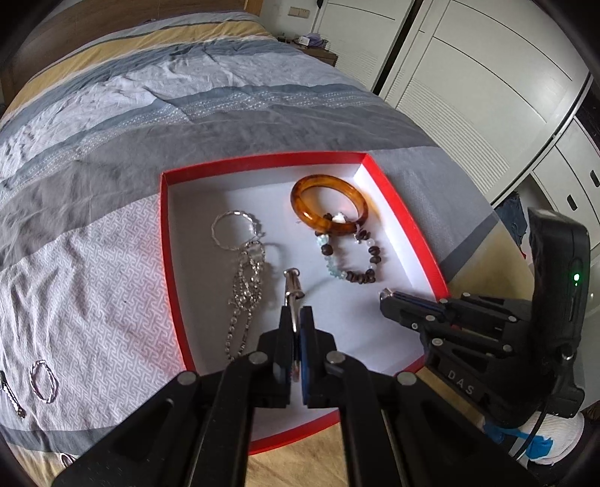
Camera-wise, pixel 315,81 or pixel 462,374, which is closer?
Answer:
pixel 462,374
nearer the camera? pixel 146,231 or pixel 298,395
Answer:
pixel 298,395
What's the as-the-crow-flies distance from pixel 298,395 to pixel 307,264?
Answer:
approximately 105 millimetres
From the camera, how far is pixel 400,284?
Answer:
approximately 204 millimetres
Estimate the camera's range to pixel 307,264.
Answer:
approximately 191 millimetres
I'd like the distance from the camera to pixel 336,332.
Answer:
approximately 170 millimetres
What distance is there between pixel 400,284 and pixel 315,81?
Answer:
approximately 501 millimetres
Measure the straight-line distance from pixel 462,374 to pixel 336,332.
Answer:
approximately 103 millimetres
